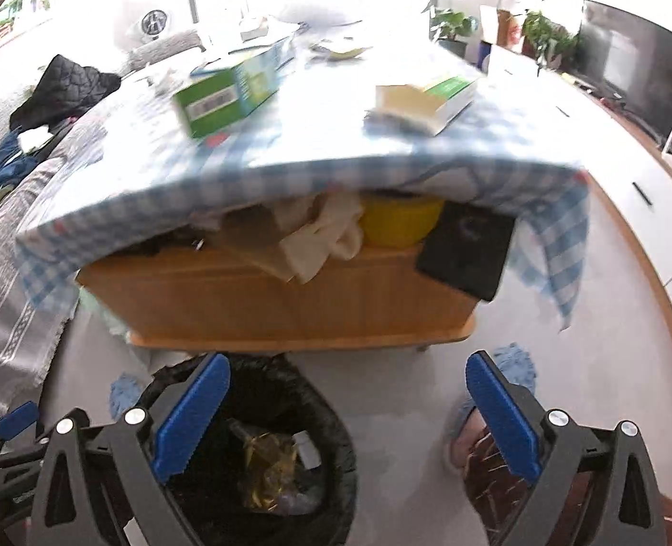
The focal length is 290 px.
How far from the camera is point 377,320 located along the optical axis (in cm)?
37.6

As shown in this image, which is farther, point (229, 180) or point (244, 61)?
point (244, 61)

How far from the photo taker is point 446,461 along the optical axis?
0.430 metres

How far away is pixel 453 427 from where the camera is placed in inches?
17.57

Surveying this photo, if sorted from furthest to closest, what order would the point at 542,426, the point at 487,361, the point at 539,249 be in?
the point at 539,249 > the point at 487,361 > the point at 542,426

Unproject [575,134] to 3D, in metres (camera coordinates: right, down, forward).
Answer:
(1.027, -0.607, 0.850)

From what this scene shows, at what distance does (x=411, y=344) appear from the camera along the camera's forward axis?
411 mm

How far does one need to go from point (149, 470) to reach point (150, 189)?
0.612ft

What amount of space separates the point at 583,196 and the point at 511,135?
7.7cm

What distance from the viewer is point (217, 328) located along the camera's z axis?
1.289ft

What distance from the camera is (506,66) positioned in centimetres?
121.4

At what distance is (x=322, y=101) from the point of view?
223mm

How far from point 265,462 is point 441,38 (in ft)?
8.097

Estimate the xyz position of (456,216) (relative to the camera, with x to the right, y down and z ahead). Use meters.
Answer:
(0.123, -0.058, 0.281)

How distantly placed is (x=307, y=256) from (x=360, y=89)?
0.549 feet

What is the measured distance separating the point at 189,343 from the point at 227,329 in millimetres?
98

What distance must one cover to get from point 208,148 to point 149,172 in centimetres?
5.2

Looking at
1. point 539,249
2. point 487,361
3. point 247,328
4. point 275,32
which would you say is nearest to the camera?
point 487,361

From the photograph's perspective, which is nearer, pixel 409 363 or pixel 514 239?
pixel 514 239

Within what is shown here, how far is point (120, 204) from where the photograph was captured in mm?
178

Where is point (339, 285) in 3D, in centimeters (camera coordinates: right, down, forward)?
(0.3, 1.3, 30.8)

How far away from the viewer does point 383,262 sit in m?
0.279

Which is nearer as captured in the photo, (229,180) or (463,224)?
(229,180)
